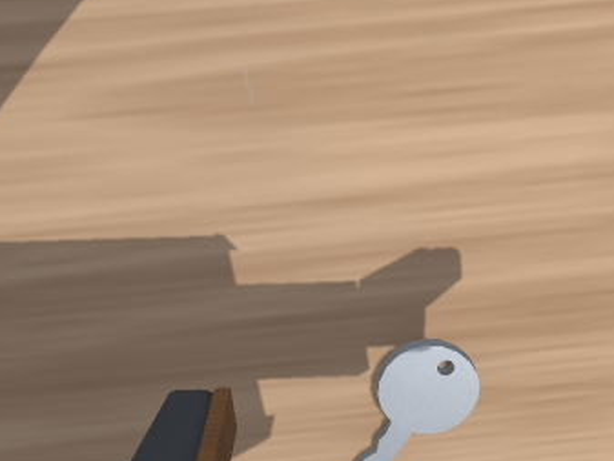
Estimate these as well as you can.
- Determine whether point (46,398) is positioned at a distance of less than 40 cm from the camera. (yes/no)
- yes
- i need the depth for the key near (412,407)
Roughly is fine.
- 17 cm
- Give me the depth of point (294,53). Roughly is fine.
- 15 cm
- distance point (294,53) and the key near (412,407)
Roughly is fine.
- 8 cm
- Can you tell if point (505,261) is more than 30 cm away from the camera? (yes/no)
- no
- At what distance from the camera does point (368,410) appear? Roughly is fine.
- 18 cm
